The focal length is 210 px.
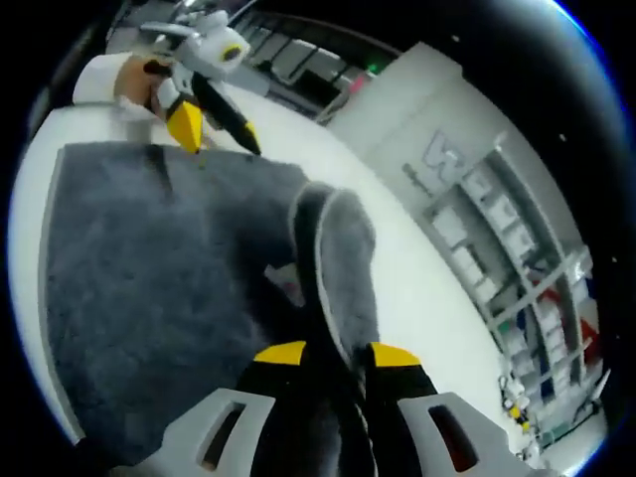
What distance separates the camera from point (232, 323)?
0.118 metres

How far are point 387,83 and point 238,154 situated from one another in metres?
2.792

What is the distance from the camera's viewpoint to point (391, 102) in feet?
6.911

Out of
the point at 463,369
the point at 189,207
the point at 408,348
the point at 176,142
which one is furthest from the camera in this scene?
the point at 463,369

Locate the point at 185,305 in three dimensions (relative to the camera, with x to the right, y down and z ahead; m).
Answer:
(-0.087, 0.034, 0.101)

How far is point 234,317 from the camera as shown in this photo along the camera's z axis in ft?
0.398

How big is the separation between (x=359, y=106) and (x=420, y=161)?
1.059 meters

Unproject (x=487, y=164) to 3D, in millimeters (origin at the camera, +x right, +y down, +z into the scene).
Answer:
(1886, -1007, 1897)

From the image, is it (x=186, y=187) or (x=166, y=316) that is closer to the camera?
(x=166, y=316)

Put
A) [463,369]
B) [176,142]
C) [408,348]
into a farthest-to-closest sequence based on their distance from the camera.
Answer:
[463,369] > [408,348] > [176,142]

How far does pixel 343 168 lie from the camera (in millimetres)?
623

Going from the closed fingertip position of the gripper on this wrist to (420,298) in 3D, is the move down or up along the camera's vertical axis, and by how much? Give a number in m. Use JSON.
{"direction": "down", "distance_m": 0.045}

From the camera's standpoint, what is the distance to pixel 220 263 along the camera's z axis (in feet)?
0.459

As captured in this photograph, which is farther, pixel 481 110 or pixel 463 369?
pixel 481 110

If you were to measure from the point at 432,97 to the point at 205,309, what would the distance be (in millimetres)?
3082

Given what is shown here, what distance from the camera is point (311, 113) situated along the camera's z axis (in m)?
2.468

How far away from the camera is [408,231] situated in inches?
27.48

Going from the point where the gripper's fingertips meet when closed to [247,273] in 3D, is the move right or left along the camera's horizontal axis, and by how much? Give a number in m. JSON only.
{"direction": "left", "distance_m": 0.075}

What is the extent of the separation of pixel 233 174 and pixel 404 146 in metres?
2.672

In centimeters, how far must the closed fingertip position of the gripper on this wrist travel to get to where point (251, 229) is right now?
12.6

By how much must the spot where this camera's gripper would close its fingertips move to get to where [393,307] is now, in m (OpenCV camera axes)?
(0.076, 0.029, 0.156)

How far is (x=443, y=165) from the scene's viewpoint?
2.209 m

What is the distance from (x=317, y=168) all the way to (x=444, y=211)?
6.535 feet

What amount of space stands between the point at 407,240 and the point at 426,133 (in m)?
2.351

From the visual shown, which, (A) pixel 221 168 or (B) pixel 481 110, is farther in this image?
(B) pixel 481 110

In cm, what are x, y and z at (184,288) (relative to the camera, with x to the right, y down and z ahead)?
(-9.1, 2.5, 10.7)

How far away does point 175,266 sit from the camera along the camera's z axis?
11.0cm
